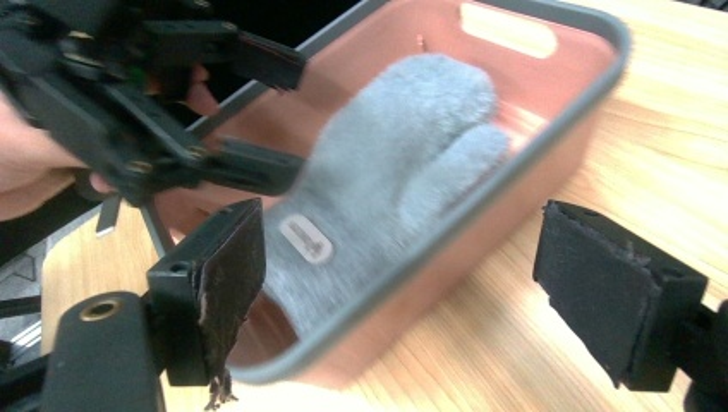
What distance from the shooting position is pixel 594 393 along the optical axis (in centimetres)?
18.3

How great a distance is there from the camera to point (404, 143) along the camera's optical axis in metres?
0.227

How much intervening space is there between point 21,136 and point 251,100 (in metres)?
0.143

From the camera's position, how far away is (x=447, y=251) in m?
0.184

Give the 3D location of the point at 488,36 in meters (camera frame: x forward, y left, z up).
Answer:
(0.275, -0.092, 0.125)

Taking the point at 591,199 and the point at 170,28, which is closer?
the point at 170,28

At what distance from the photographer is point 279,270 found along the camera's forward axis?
19.5 cm

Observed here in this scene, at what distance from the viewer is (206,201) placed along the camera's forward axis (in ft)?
0.905

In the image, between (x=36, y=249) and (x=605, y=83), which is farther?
(x=36, y=249)

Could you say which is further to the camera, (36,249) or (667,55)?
(36,249)

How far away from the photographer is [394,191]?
21.5cm

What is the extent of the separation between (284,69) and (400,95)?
76 mm

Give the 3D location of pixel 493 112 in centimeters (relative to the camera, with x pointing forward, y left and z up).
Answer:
(25.2, -8.8, 6.3)

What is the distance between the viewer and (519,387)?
0.194 m

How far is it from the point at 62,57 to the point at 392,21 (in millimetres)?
235

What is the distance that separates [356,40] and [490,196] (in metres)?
0.197

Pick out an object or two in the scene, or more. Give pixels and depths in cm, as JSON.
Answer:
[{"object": "mitten", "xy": [395, 145], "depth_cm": 22.6}]

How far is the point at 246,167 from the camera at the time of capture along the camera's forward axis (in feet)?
0.530
